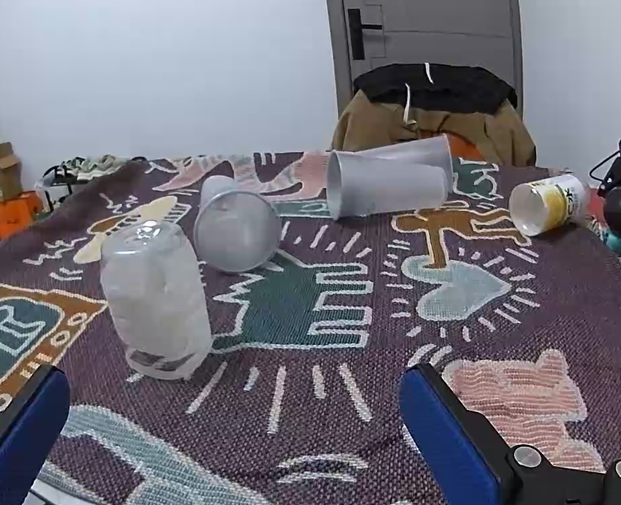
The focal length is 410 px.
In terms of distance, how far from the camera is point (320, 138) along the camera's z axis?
6.217ft

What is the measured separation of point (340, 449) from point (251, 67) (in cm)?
184.9

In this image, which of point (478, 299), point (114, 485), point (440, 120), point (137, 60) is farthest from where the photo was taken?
point (137, 60)

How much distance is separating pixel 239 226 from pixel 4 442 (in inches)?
13.43

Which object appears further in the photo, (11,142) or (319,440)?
(11,142)

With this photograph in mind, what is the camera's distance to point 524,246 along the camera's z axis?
1.429 feet

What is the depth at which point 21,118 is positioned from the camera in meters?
2.007

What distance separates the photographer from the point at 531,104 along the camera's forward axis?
60.91 inches

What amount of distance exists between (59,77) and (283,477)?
7.987ft

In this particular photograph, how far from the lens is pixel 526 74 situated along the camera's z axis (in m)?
1.556

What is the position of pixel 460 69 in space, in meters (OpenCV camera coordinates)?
(0.471, -0.534, 1.098)

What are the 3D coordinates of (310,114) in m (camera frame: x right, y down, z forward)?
(0.013, -0.638, 1.846)

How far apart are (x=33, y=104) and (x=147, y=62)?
0.864 metres

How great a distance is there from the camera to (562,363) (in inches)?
10.28

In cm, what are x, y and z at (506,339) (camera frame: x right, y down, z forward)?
(15.7, 6.6, 29.4)

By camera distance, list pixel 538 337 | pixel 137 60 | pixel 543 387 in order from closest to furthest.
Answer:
pixel 543 387 < pixel 538 337 < pixel 137 60

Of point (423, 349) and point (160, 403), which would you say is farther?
point (423, 349)

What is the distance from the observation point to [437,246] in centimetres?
44.4

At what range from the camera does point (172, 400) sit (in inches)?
10.20

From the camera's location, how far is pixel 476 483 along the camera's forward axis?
0.071 metres

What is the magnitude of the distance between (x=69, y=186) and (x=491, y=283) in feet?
7.311

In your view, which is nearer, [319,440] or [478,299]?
[319,440]

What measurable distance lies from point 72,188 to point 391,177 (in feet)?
6.629
